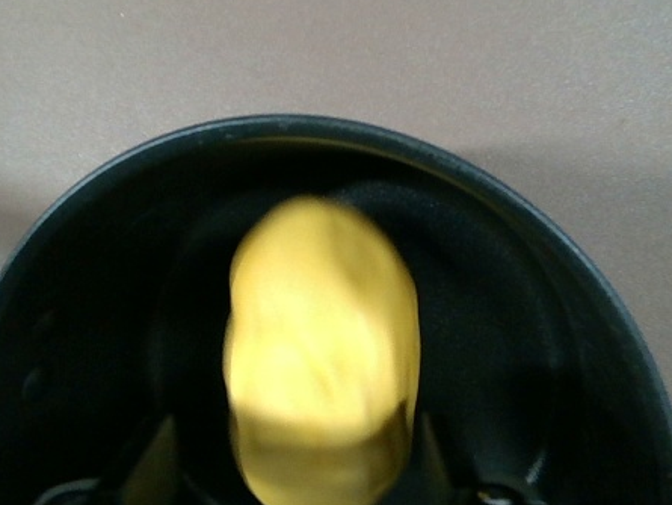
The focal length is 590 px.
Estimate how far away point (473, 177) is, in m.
0.107
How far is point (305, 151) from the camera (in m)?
0.160
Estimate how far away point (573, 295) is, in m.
0.145
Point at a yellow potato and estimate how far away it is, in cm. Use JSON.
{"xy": [320, 372], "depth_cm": 13.6}
